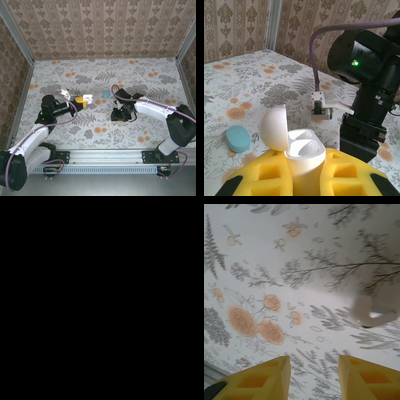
Does the surface at 211,338 lie beyond 30 cm of the camera?
no
distance from camera to the whitish earbud near 362,313?
Around 11.4 cm.
Quick check: how far is the surface at 324,301 from the whitish earbud near 362,313?
Just about 3.2 cm.
Does the camera see the surface at 349,280 from a shorter distance than the surface at 281,374?
no
Which is further into the scene, the surface at 297,363 or the surface at 324,301?
The surface at 297,363, by depth.
If you stretched a string from the surface at 321,305 straight to the surface at 349,280, how long would it be?
My estimate is 3.2 cm.
